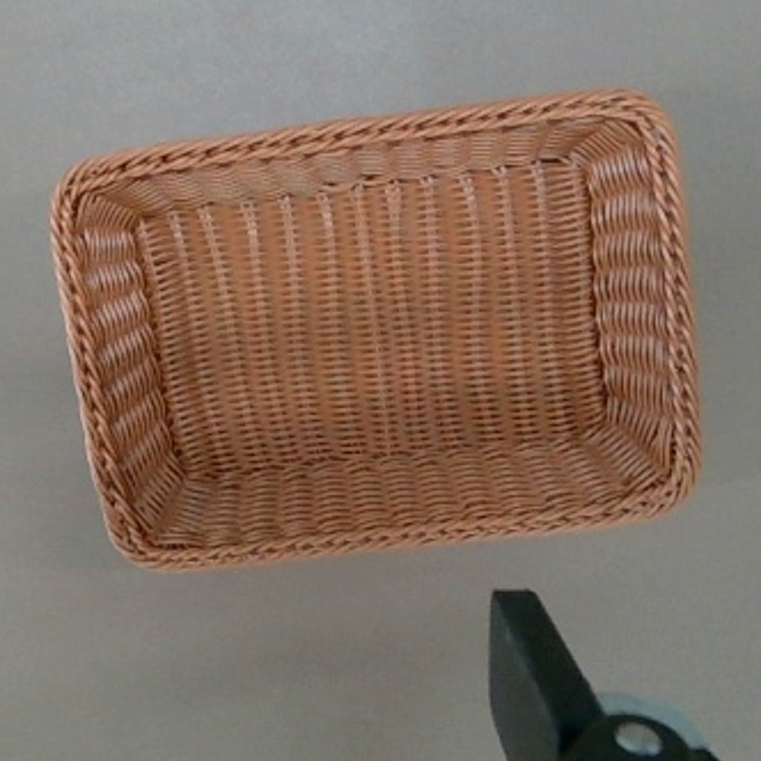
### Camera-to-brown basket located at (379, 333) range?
0.558 m

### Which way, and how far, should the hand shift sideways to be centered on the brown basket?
right: 0.068 m

